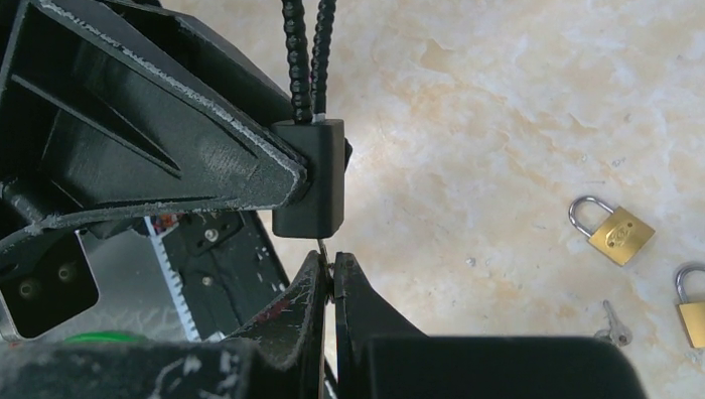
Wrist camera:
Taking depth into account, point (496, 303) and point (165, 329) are 35.2 cm apart.
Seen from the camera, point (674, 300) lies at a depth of 33.1 cm.
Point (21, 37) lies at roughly 10.5 cm from the camera.
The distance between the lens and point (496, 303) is 37.4 cm.
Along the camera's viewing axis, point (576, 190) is 36.6 cm out.
